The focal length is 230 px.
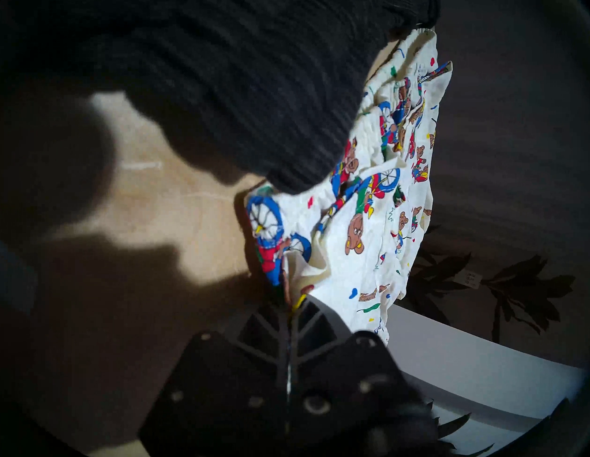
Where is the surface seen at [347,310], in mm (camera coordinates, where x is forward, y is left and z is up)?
(163, -38, -60)

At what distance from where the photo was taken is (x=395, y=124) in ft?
0.515

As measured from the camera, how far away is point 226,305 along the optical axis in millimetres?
89

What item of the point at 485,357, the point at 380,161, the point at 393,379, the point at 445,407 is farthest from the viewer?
the point at 445,407

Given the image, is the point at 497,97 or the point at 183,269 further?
the point at 497,97

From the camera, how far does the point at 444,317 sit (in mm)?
1055

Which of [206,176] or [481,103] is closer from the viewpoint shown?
[206,176]

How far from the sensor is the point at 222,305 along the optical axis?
0.087m

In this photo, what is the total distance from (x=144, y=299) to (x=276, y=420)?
0.048 m

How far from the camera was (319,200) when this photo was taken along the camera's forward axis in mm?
107

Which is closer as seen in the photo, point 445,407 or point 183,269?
point 183,269

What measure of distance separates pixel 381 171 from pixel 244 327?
0.120m

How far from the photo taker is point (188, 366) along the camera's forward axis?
0.061 m

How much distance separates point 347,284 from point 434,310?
3.962 feet

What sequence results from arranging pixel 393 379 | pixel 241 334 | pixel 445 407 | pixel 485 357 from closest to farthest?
pixel 393 379 → pixel 241 334 → pixel 485 357 → pixel 445 407

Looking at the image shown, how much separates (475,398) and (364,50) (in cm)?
92.9

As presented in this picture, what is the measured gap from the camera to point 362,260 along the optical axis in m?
0.154

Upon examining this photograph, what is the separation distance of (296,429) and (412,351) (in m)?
0.854

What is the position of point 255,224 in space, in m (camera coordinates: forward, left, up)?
(0.080, 0.014, 0.001)

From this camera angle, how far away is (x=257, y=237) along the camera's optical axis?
0.082 m

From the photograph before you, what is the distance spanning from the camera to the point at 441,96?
0.786ft

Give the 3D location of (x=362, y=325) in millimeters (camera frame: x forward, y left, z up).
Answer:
(306, -93, -133)

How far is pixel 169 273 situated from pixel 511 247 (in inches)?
60.51
